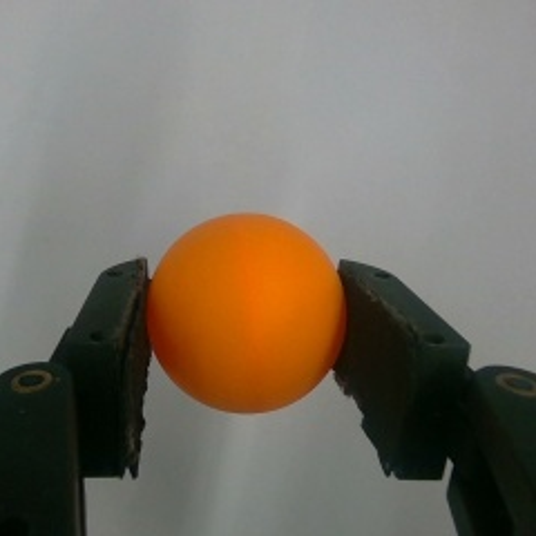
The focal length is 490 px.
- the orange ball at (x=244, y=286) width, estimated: 35 mm.
